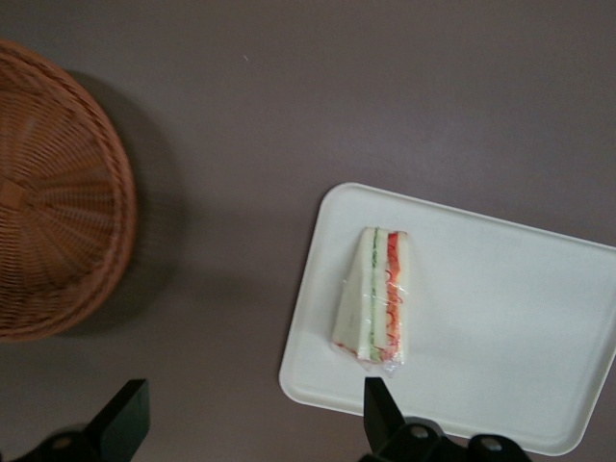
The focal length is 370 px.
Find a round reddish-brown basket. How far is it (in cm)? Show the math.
Position in the image: (67, 185)
Opposite edges: (68, 75), (68, 327)
Size in pixels = 327 - 75 = 252 px
Actual size ~ 24.5 cm
Distance from the camera = focal length * actual size / size in pixels = 370 * 24.5 / 252 = 36.0 cm
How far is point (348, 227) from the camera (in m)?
0.412
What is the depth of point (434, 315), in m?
0.428
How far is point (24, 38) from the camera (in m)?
0.383
